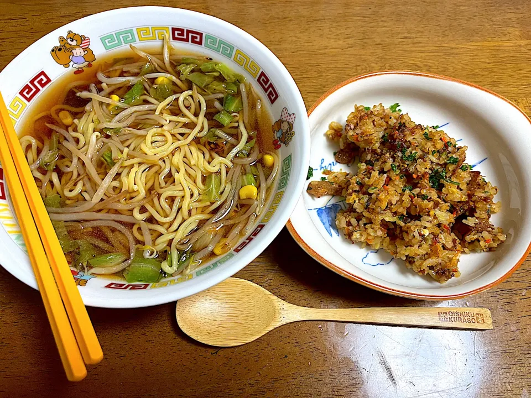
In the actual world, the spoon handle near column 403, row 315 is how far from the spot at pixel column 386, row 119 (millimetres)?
Best guess: 130 millimetres.

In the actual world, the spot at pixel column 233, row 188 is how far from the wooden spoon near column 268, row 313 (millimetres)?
Best guess: 82 millimetres.

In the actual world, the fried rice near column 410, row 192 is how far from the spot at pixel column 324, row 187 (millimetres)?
Best guess: 55 millimetres.

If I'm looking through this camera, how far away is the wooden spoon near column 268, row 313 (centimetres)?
It's roughly 25.7 centimetres from the lens.

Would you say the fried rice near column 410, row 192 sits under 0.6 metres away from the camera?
Yes.

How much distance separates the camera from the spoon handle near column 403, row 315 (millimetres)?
Roughly 260 millimetres.

